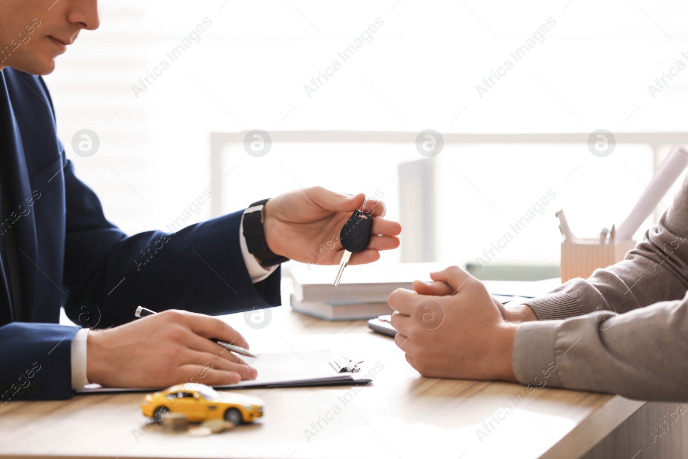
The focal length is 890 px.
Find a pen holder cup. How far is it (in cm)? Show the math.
Pixel: (590, 257)
Edge pixels: (561, 264), (635, 244)
Size in the image = sqrt((635 - 561)^2 + (264 - 244)^2) = 77 px
Actual size ≈ 10.7 cm
Depth = focal length * actual size / size in the image = 890 * 10.7 / 77 = 123.7 cm
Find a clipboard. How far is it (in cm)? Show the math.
Pixel: (283, 372)
Edge pixels: (76, 391), (361, 368)
Size in the image = sqrt((361 - 76)^2 + (391 - 368)^2) = 286 px
Actual size ≈ 28.0 cm
Depth = focal length * actual size / size in the image = 890 * 28.0 / 286 = 87.1 cm
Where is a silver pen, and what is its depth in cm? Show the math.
Pixel: (222, 343)
Edge pixels: (137, 309), (255, 357)
Size in the image = sqrt((255 - 137)^2 + (357 - 309)^2) = 127 px
Actual size ≈ 13.1 cm
Depth = focal length * actual size / size in the image = 890 * 13.1 / 127 = 91.8 cm
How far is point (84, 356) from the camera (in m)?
0.841
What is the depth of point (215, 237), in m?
1.143
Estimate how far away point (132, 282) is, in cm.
115.4
